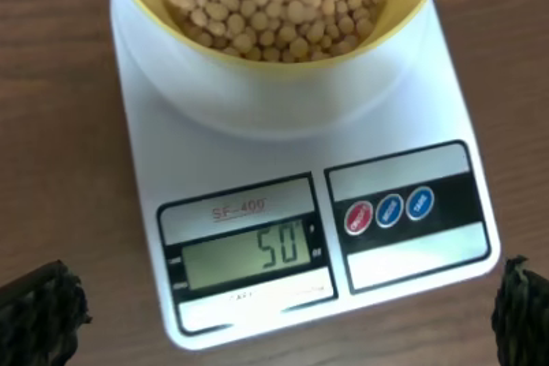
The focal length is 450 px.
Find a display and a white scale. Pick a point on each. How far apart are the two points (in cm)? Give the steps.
Display: pixel (260, 250), depth ≈ 18.8 cm
White scale: pixel (312, 227), depth ≈ 19.2 cm
Gap across the image ≈ 2.4 cm
Depth gap = 19.2 - 18.8 = 0.4 cm
Total distance = √(gap across the image² + depth gap²) = √(2.4² + 0.4²) = 2.4 cm
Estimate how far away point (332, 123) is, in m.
0.194
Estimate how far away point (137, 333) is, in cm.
19.3
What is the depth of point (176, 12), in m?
0.173
